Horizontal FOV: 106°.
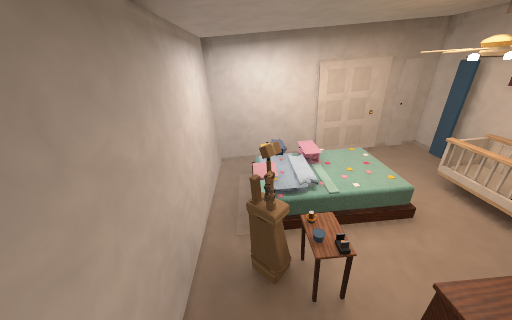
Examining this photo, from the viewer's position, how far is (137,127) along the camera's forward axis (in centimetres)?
165.9

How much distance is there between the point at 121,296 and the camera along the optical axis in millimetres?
1301

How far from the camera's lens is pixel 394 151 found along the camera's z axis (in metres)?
5.34

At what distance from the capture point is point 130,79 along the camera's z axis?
1623mm

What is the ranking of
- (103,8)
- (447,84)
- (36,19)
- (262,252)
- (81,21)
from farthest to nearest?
(447,84) > (262,252) > (103,8) > (81,21) > (36,19)

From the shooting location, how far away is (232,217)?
3.56 meters

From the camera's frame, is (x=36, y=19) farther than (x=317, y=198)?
No

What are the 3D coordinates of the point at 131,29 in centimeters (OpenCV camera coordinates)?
(-108.1, -113.3, 170.4)

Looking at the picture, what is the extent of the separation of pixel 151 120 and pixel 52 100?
94.2 centimetres

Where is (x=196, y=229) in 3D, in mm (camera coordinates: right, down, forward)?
(-886, 1035, 2925)

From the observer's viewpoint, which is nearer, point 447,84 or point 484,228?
point 484,228

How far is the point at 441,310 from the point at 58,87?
2.79m

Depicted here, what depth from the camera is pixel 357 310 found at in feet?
6.98

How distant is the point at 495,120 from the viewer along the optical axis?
148.12 inches

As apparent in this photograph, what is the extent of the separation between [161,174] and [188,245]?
3.651 feet

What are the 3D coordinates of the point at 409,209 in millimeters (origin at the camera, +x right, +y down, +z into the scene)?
(2436, 786, 3117)

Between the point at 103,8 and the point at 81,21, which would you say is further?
the point at 103,8

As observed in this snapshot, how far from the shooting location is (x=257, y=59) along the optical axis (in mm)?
4567

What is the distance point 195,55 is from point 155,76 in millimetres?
2084

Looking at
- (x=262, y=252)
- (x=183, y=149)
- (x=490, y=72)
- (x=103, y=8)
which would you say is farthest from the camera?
(x=490, y=72)

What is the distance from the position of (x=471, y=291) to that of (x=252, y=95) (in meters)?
4.64

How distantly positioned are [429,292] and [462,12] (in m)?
5.48

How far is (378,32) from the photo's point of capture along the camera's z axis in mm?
4435
